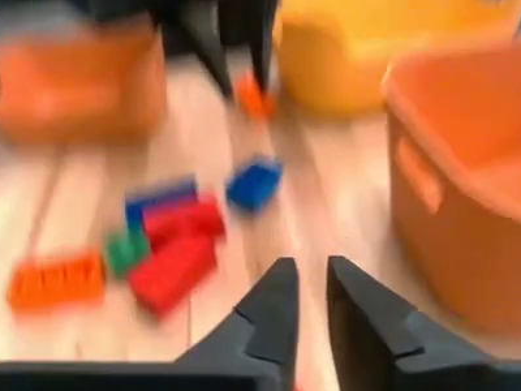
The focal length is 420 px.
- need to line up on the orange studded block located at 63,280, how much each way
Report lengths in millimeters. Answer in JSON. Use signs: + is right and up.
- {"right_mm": -157, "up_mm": -101}
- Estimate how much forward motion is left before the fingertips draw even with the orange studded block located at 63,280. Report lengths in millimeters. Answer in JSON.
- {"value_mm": 168}
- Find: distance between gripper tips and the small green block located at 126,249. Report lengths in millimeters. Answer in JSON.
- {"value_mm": 244}
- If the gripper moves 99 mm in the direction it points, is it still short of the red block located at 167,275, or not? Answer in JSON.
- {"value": true}
